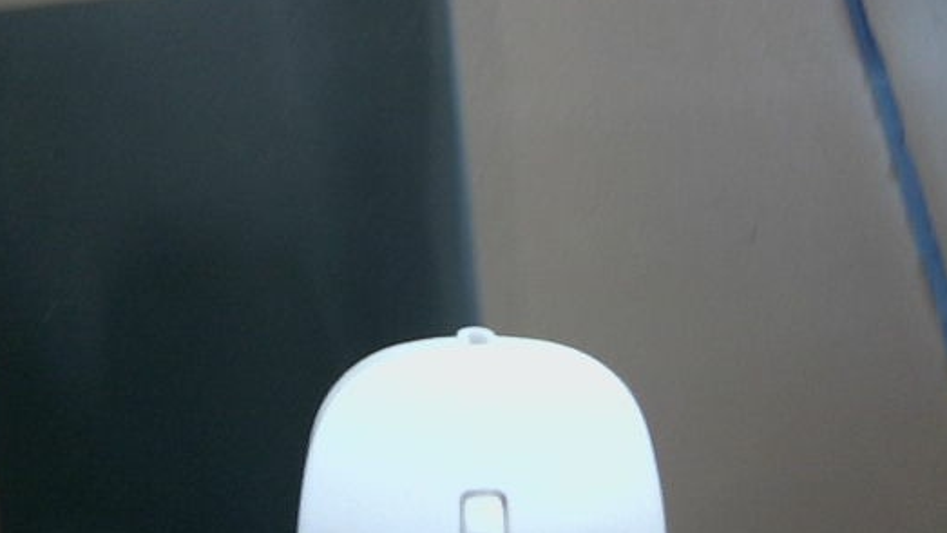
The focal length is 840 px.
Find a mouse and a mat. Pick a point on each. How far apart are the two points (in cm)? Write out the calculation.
Mouse: at (478, 484), depth ≈ 12.2 cm
Mat: at (198, 301), depth ≈ 21.8 cm
Difference across the image ≈ 6.7 cm
Depth difference = 21.8 - 12.2 = 9.6 cm
Straight-line distance = √(difference across the image² + depth difference²) = √(6.7² + 9.6²) = 11.7 cm
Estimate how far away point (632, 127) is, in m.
0.27
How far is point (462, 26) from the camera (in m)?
0.27
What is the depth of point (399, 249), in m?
0.24
